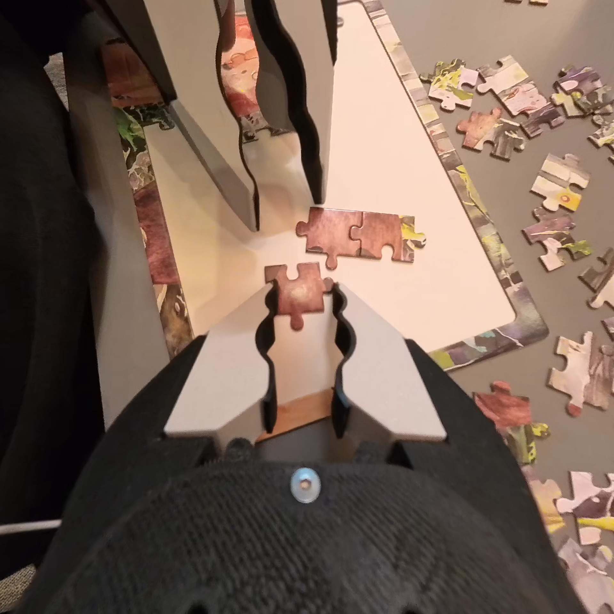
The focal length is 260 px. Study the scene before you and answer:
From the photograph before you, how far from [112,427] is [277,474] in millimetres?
44

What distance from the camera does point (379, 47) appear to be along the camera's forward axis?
0.647 feet

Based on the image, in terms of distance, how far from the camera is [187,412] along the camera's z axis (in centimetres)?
6.7

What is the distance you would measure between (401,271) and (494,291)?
0.058 meters

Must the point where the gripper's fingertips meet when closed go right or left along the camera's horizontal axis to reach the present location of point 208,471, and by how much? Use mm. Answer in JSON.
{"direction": "left", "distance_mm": 20}

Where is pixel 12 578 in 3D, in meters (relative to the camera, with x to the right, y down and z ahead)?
(-0.147, 0.136, 0.129)

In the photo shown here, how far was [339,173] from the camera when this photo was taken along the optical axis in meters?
0.174

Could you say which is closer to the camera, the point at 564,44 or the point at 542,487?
the point at 542,487

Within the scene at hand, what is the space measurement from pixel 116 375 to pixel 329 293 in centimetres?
13.0

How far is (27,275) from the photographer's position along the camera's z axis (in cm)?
13.2

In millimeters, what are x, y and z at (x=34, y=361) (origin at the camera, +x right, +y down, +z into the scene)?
(-132, 26, 125)

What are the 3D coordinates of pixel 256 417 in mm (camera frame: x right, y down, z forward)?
(-14, 30, 69)

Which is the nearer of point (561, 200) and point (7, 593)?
point (7, 593)

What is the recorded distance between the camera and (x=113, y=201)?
0.545ft

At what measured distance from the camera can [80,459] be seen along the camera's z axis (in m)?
0.135

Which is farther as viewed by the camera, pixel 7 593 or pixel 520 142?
pixel 520 142

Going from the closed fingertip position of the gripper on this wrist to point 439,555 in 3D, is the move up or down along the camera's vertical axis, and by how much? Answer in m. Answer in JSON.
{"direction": "down", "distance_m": 0.055}

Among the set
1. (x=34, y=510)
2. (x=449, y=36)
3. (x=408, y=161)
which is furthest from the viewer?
(x=449, y=36)

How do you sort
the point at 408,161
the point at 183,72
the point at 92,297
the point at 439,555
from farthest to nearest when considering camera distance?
the point at 408,161 → the point at 92,297 → the point at 183,72 → the point at 439,555

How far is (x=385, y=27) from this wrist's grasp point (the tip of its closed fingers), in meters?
0.217

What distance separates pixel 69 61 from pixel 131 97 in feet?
0.188

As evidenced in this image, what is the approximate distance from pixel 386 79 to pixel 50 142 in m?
0.223

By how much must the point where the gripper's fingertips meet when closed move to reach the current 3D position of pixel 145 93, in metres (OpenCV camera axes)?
(-0.115, -0.137, 0.031)

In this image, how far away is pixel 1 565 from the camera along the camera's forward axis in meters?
0.115

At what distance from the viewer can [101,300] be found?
0.153 meters

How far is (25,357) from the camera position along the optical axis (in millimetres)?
128

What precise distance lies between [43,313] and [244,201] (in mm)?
114
